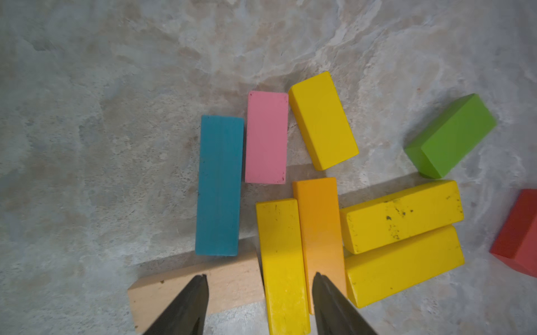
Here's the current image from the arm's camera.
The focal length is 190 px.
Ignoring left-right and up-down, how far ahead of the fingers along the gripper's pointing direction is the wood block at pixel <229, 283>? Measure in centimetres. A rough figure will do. 2 centimetres
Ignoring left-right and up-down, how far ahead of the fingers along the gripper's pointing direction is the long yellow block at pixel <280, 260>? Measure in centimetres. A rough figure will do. 3 centimetres
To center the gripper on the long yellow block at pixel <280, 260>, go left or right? right
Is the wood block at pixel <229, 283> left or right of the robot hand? left
